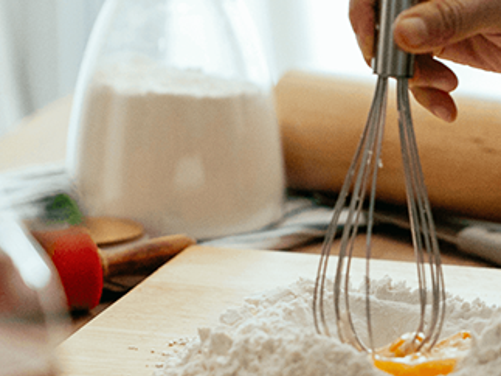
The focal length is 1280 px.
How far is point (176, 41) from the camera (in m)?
0.921
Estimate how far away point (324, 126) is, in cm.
104.4
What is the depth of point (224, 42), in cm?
92.9
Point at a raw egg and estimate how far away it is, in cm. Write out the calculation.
Pixel: (422, 359)
Opposite edges: (376, 365), (469, 348)
Size in the image = √((469 − 376)² + (365 − 348)²) = 95 px
Real size ≈ 4.9 cm
Distance from the camera = focal length × real size ÷ size in the image = 1280 × 4.9 ÷ 95 = 66.0 cm
